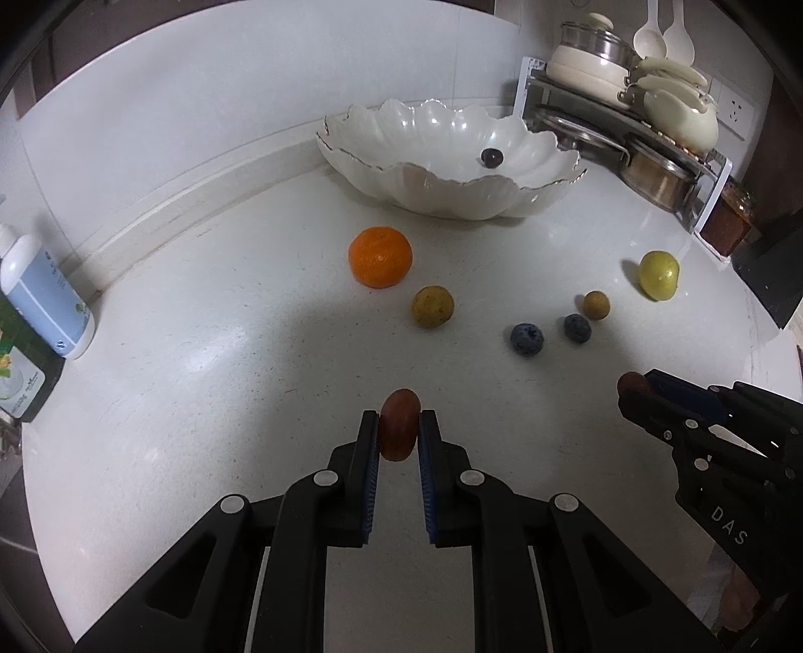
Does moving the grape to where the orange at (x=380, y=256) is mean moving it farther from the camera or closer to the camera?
farther
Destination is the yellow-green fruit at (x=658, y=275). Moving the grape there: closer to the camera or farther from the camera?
farther
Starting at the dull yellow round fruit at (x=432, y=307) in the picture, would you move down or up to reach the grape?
down
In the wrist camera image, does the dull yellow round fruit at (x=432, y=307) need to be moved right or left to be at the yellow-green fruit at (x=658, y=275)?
right
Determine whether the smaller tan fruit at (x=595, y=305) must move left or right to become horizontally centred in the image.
left
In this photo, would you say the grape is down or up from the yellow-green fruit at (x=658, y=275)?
down
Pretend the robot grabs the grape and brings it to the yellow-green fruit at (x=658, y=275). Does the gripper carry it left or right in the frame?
right
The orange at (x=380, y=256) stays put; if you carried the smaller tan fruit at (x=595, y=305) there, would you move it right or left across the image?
left
